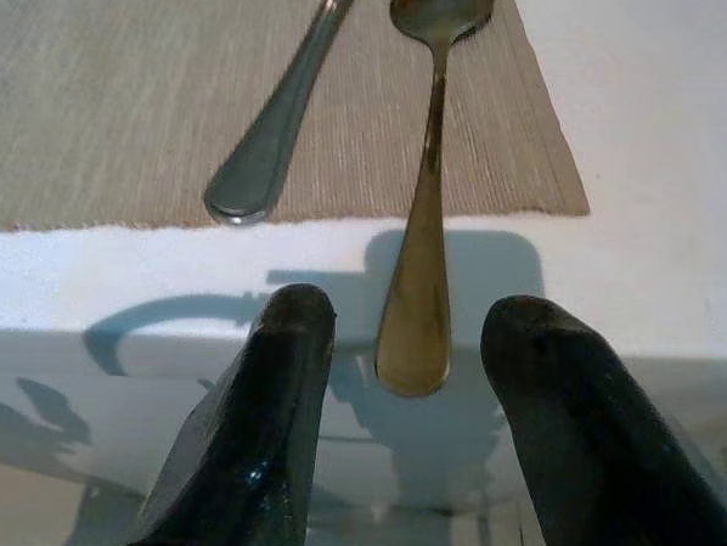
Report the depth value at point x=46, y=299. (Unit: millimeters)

~132 mm

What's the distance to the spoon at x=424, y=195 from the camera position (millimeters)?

~146 mm

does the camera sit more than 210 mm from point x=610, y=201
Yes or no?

no

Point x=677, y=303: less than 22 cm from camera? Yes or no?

yes

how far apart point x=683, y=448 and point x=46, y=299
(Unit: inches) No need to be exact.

~6 in

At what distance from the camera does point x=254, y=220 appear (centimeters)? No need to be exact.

~14 cm

